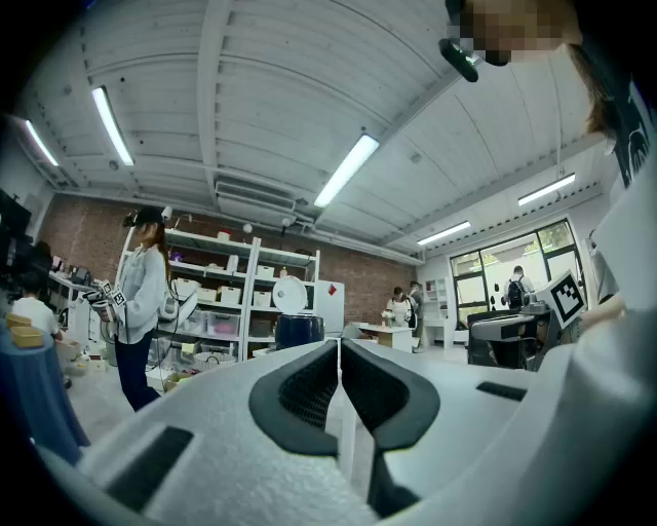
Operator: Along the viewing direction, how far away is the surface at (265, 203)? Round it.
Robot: About 219 centimetres
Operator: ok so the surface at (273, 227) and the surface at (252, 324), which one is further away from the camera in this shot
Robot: The surface at (273, 227)
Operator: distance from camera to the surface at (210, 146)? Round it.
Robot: About 131 centimetres
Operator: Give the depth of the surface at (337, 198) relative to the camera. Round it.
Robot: About 228 centimetres
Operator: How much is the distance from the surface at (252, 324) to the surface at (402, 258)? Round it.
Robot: About 392 centimetres
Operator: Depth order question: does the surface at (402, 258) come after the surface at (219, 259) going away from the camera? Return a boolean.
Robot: True
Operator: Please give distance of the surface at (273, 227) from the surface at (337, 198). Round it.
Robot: About 130 centimetres
